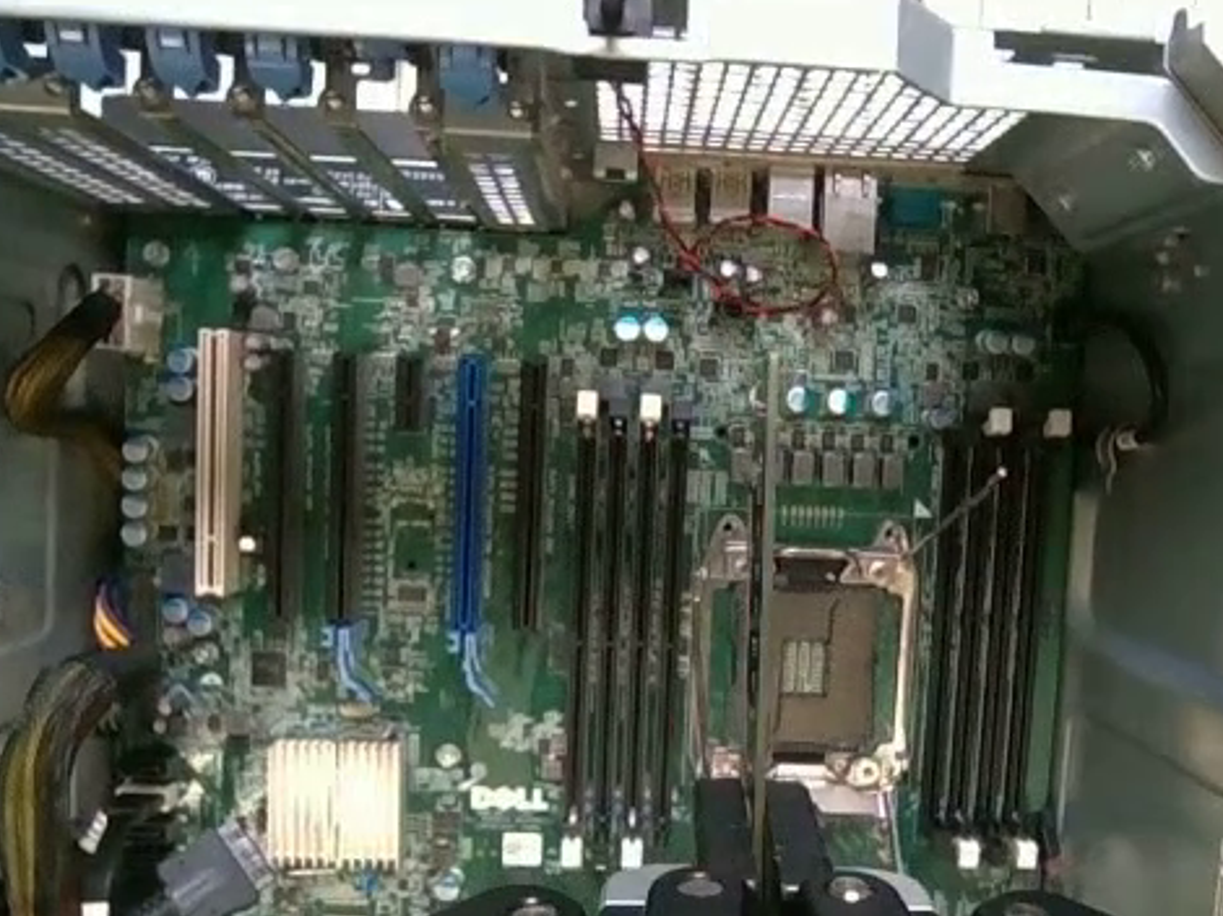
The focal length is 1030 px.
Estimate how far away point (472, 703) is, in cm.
35.2
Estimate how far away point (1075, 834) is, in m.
0.354
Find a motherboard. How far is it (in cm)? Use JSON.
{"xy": [464, 485], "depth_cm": 34.1}
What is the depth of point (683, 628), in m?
0.352
